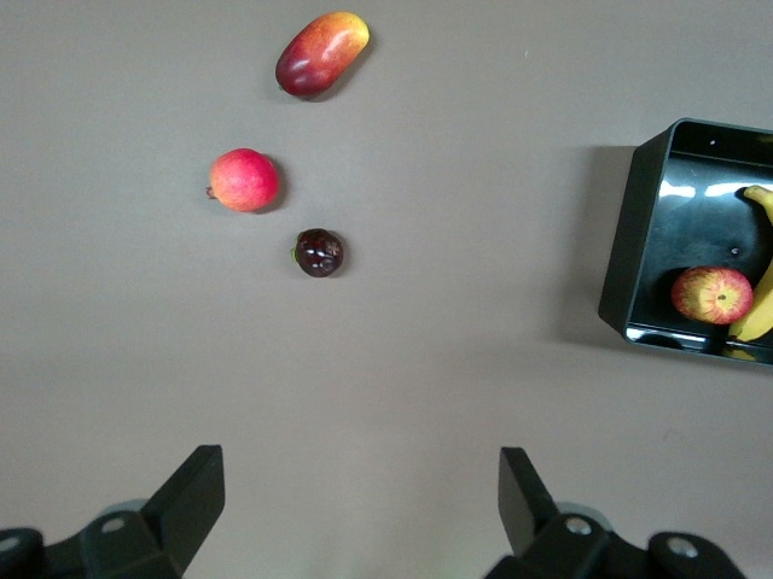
How broad is the plain pinkish-red round fruit at 243,175, in centimeters? Round it.
About 8cm.
If you stretched a string from the box at 685,214 straight to the plain pinkish-red round fruit at 243,175, how long would it be, in centimeters? Round it.
Roughly 55cm in a straight line.
How far away from the viewer does the plain pinkish-red round fruit at 243,175 sit, in centimeters? Round it.
Looks like 54cm.
The apple at 715,294 is how far from the camera, in centimeters? Round it.
It's 53cm away.
Looking at this photo, what's the depth of the banana at 755,325, in centimeters? Round it.
Close to 57cm.
The box — depth, in centimeters? Round it.
Roughly 59cm from the viewpoint.
